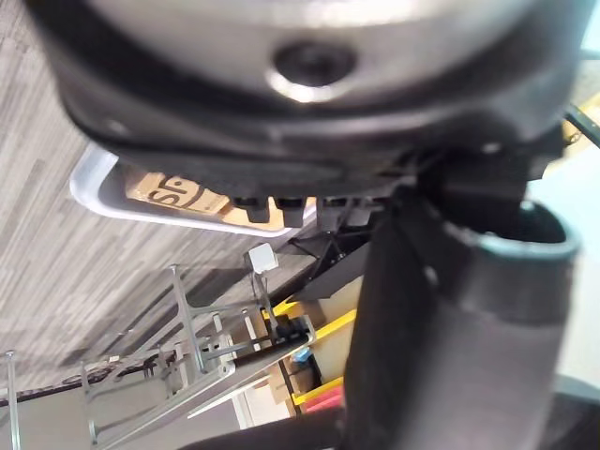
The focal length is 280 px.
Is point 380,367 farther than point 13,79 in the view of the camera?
No

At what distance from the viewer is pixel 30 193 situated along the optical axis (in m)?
0.957

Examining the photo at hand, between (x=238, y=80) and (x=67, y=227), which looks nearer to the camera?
(x=238, y=80)

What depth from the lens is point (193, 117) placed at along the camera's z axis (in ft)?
0.160

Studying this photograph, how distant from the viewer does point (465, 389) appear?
0.158 feet

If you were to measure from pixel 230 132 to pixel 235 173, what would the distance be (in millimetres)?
16

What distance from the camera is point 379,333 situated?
0.199 ft

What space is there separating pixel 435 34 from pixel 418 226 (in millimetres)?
29

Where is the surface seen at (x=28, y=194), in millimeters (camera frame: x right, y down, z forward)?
(-971, -152, 953)

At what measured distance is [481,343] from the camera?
4.5 cm

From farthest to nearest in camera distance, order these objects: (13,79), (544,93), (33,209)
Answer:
(33,209), (13,79), (544,93)

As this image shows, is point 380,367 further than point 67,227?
No

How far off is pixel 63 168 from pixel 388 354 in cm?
123.2

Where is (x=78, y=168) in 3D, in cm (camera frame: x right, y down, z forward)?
(-26.1, -7.9, 31.3)

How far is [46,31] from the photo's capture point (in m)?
0.040

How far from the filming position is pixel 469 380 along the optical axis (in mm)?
47

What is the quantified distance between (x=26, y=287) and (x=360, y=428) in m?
1.978

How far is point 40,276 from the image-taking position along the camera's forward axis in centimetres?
136.8

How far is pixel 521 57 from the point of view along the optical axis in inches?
1.53

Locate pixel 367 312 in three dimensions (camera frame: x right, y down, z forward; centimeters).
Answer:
(1.3, 1.8, 6.7)

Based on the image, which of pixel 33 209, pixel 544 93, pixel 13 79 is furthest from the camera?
pixel 33 209

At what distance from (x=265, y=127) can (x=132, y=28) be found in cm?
2.3
